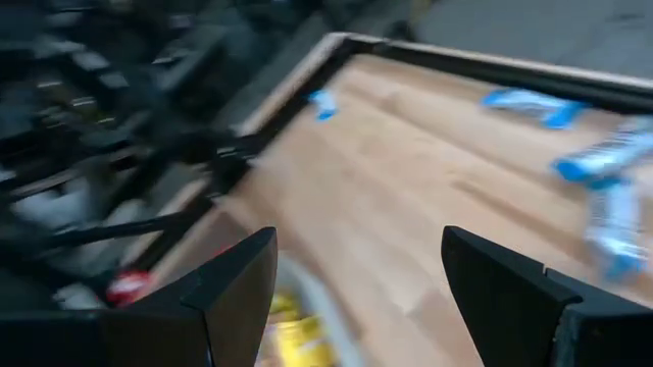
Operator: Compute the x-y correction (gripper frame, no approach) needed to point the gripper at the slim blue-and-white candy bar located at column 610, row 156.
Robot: Go 8.9 in to the right and 0.8 in down.
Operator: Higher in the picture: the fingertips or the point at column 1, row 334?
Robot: The fingertips are higher in the picture.
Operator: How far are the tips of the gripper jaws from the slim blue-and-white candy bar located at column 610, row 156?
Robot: Looks like 11.2 in.
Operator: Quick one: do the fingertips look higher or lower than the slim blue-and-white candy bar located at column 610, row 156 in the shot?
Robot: The fingertips are lower in the shot.
